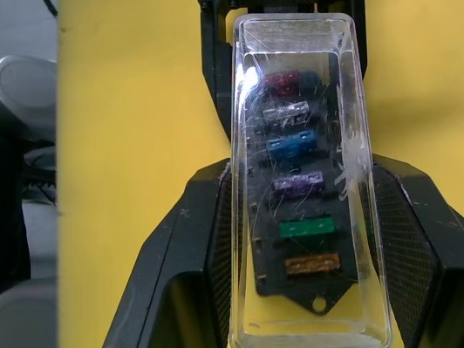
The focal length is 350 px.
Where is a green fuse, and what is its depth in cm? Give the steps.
Position in the image: (307, 228)
Edge pixels: (280, 231), (334, 224)
Size in pixels = sqrt((334 - 280)^2 + (231 - 224)^2) = 54 px
True size: about 1.6 cm
Distance = focal length * true size / size in pixels = 350 * 1.6 / 54 = 10.4 cm
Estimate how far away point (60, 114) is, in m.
0.187
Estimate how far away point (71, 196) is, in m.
0.170
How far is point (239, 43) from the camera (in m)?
0.112
